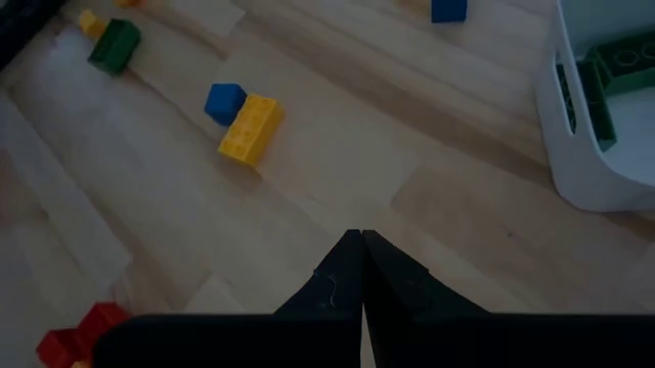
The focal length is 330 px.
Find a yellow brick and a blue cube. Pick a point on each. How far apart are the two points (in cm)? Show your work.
Yellow brick: at (244, 143), depth ~ 29.7 cm
Blue cube: at (226, 100), depth ~ 30.6 cm
Offset across the image ~ 4.5 cm
Depth offset = 30.6 - 29.7 = 0.9 cm
Total distance = sqrt(offset across the image**2 + depth offset**2) = sqrt(4.5**2 + 0.9**2) = 4.6 cm
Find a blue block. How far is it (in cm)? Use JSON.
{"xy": [448, 15], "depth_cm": 29.5}
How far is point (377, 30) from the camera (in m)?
0.320
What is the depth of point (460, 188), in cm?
25.3
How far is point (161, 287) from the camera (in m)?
0.299
